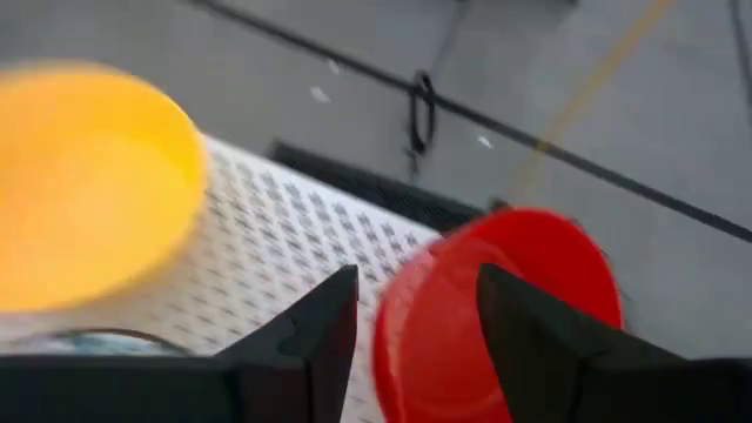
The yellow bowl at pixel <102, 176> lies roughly 17.7 centimeters from the fingertips.
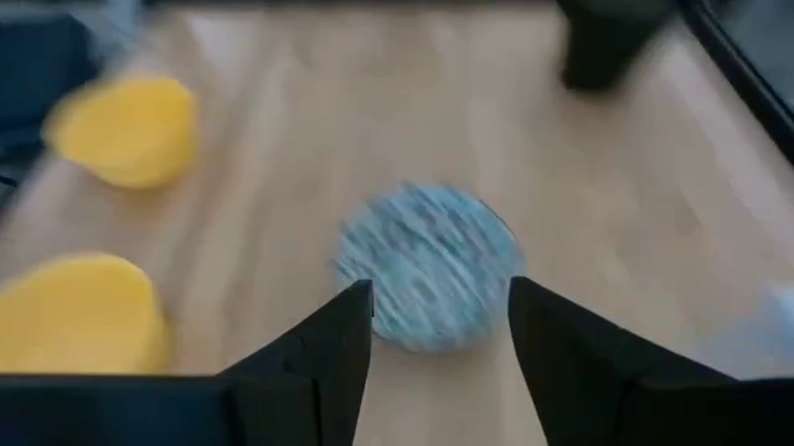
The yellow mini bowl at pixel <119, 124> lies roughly 42.9 centimeters from the fingertips.
